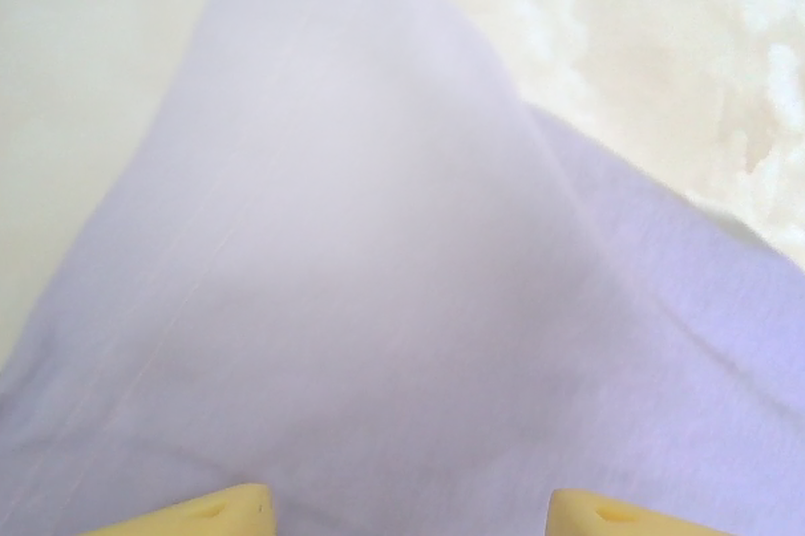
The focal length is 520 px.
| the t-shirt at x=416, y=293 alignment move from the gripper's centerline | 0.0 inches to the right / 1.1 inches up |
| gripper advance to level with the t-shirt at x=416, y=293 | 1.4 inches |
